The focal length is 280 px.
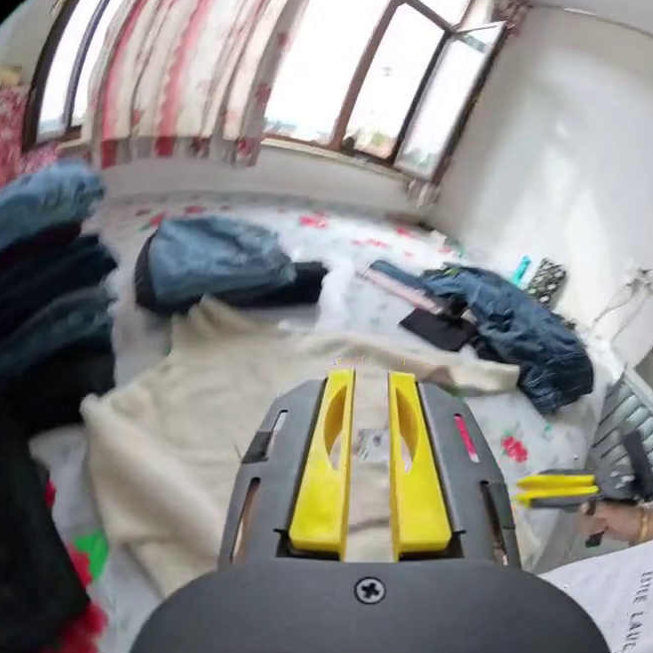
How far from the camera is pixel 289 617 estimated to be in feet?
0.112

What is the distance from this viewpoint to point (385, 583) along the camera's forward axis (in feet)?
0.127

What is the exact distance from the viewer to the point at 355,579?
0.133ft

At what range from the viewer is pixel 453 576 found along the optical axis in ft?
0.122

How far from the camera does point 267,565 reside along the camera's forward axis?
45 millimetres
